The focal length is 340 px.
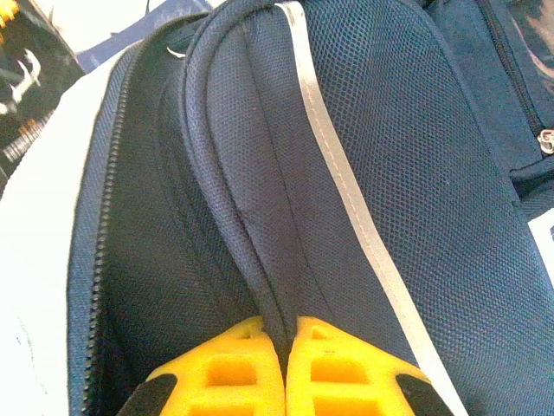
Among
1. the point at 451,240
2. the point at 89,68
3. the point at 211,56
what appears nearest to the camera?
the point at 211,56

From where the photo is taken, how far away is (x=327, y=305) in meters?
0.097

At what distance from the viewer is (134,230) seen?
8.3 centimetres

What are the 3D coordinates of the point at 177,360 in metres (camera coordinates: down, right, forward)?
(0.030, -0.020, 0.068)

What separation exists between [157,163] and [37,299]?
0.131 feet

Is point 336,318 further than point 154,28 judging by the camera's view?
No

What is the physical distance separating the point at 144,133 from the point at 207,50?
0.082ft

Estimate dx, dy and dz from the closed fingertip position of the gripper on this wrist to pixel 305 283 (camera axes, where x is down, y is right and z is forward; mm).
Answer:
(-14, 6, 2)

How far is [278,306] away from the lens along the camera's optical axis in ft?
0.264

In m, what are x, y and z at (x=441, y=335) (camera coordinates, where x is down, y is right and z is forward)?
(0.037, 0.049, 0.102)

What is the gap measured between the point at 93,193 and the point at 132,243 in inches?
0.63

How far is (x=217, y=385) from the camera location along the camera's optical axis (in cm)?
7.0

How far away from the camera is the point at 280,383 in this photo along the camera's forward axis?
0.201ft

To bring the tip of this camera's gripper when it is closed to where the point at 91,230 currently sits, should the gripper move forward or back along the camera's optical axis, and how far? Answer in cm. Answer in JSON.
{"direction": "back", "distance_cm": 2.3}

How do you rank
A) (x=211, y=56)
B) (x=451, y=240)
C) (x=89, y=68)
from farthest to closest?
(x=89, y=68)
(x=451, y=240)
(x=211, y=56)

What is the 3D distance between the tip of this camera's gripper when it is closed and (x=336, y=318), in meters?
0.016

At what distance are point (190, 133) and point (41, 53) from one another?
34.2 cm

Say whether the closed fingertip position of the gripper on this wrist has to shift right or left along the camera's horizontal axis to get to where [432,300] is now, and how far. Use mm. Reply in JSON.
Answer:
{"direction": "right", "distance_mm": 45}

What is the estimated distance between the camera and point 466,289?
104 mm

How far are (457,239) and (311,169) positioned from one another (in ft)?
0.169

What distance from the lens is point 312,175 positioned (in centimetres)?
9.6

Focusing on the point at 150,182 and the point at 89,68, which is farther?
the point at 89,68

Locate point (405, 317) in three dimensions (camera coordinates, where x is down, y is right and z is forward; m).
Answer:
(0.032, 0.038, 0.102)

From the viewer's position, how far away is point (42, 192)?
7.9 centimetres

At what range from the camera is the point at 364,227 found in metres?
0.100

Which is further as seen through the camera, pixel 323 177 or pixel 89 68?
pixel 89 68
